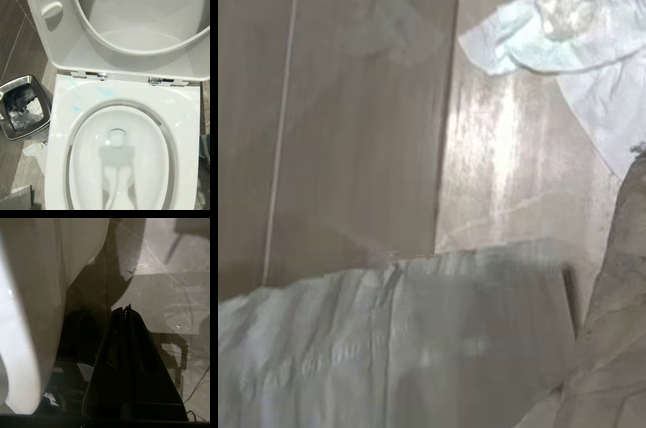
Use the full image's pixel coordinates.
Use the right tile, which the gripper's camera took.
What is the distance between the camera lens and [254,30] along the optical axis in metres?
0.37

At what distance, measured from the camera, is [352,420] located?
0.764ft

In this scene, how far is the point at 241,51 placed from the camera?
367 mm

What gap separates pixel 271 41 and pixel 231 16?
3.7cm

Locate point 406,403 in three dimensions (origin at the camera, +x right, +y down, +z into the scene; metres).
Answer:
(-0.008, 0.065, 0.274)

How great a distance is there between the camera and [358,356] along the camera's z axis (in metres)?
0.23

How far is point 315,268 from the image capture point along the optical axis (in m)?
0.47

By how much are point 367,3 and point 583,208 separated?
0.26 metres

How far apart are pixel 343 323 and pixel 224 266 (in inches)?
6.62

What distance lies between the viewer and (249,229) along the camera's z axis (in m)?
0.40

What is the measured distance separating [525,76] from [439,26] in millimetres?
84

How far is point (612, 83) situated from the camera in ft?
2.09

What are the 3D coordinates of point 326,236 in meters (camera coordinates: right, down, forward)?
(-0.060, 0.013, 0.481)

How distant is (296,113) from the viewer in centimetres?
42.4

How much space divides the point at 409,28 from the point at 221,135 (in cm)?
24.5

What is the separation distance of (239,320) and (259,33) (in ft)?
0.76

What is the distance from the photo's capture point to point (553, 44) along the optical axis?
64.8cm

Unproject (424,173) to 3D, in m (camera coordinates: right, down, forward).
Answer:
(-0.004, -0.034, 0.649)
